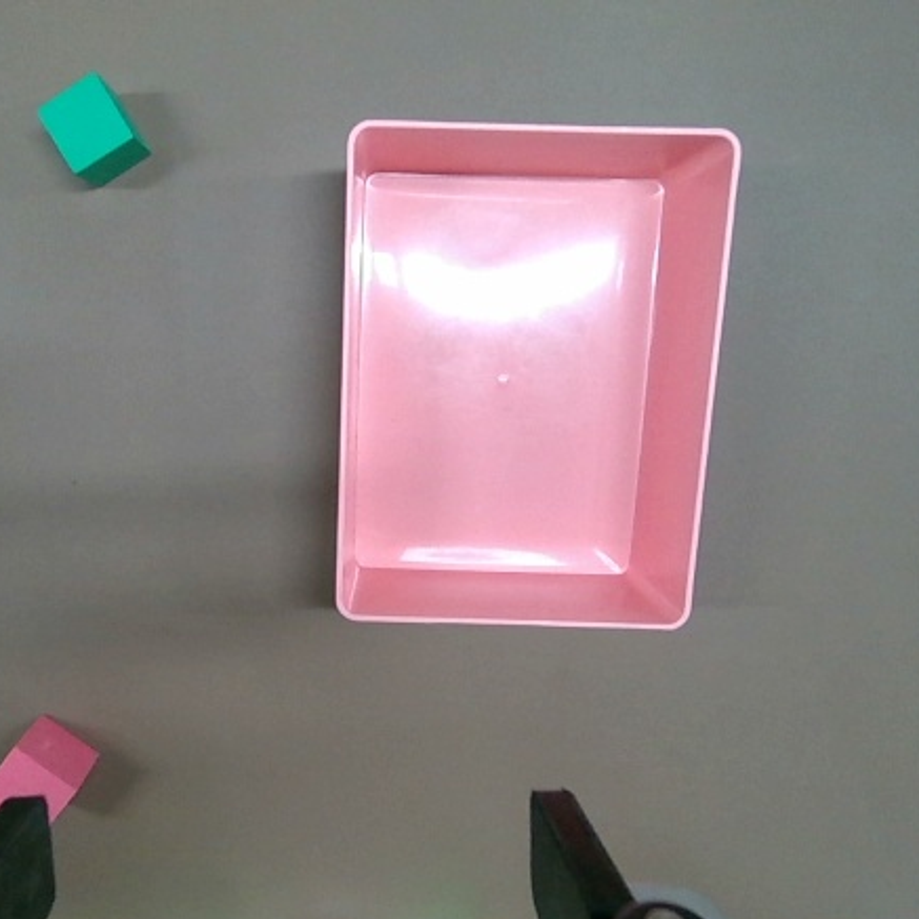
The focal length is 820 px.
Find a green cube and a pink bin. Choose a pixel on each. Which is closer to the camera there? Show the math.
Green cube: at (85, 120), depth: about 54.6 cm
Pink bin: at (539, 268), depth: about 60.4 cm
Compare the depths: 54.6 < 60.4
Answer: green cube
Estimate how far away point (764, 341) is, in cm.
61.0
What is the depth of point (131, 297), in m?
0.616
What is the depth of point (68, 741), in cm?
67.9
